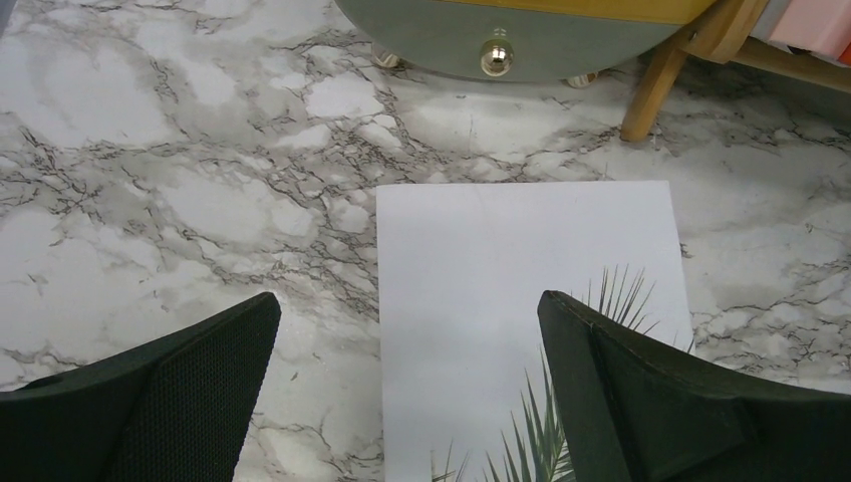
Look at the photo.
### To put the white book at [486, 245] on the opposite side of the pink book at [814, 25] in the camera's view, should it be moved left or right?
right

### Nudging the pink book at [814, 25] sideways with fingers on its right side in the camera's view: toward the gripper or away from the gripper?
toward the gripper

